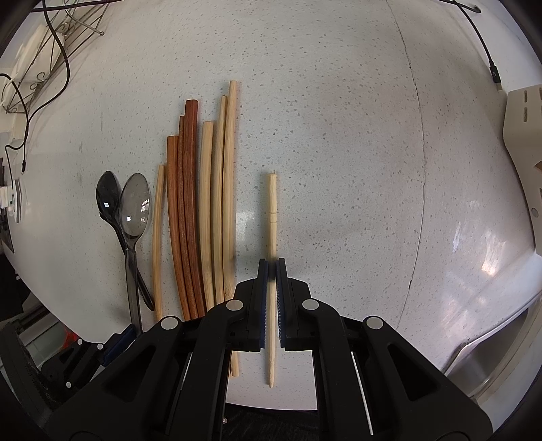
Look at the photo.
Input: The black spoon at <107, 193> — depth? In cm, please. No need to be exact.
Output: 13 cm or so.
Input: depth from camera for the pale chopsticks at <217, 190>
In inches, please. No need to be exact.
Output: Close to 5 in.
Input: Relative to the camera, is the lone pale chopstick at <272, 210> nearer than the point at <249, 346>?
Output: no
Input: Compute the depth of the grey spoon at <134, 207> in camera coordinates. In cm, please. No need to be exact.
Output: About 14 cm.
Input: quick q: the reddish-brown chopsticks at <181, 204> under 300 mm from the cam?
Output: yes
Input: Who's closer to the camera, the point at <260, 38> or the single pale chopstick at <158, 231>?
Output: Closer: the point at <260, 38>
